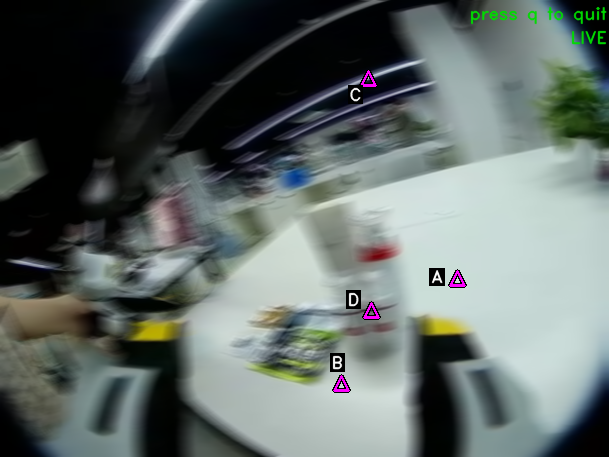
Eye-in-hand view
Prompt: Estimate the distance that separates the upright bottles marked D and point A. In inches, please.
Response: ~7.6 in

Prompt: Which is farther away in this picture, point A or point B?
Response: point A

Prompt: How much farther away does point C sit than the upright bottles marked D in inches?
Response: ~141.2 in

